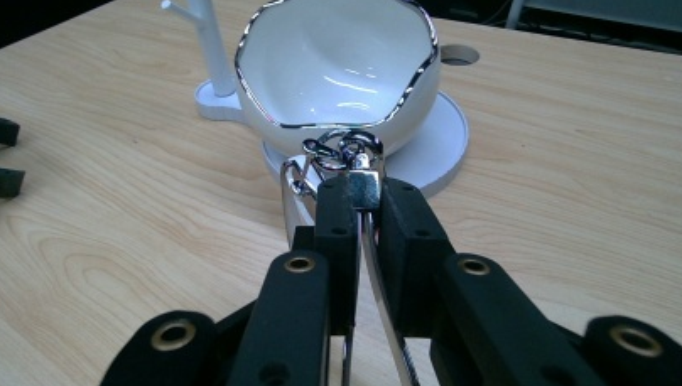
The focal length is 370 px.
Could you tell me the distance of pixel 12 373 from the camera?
7.64 inches

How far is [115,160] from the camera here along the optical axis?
0.311 metres

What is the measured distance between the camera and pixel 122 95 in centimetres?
38.5

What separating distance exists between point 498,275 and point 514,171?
234mm

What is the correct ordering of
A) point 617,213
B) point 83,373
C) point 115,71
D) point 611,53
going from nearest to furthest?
point 83,373
point 617,213
point 611,53
point 115,71

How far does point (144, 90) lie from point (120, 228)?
19.6 cm

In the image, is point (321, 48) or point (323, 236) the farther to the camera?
point (321, 48)

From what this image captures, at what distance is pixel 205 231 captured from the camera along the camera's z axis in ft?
0.831

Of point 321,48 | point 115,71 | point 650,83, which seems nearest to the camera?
point 321,48

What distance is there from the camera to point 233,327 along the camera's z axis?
0.219ft

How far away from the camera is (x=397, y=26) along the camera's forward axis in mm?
263

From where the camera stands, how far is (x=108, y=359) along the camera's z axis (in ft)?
0.644

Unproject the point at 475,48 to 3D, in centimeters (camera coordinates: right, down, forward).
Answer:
(15.1, -16.3, 41.4)

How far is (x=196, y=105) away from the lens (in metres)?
0.347

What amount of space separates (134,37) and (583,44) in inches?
21.71

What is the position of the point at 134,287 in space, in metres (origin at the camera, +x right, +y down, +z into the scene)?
(-0.129, 0.059, 0.226)

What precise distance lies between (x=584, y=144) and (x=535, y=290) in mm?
152

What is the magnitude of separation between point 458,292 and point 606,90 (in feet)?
1.240

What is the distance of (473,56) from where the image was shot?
1.363 ft

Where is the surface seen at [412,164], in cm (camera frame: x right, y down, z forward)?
(5.2, -2.1, 26.8)

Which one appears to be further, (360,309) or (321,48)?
(321,48)

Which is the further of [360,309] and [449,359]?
[360,309]

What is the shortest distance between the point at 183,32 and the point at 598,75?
0.492 meters
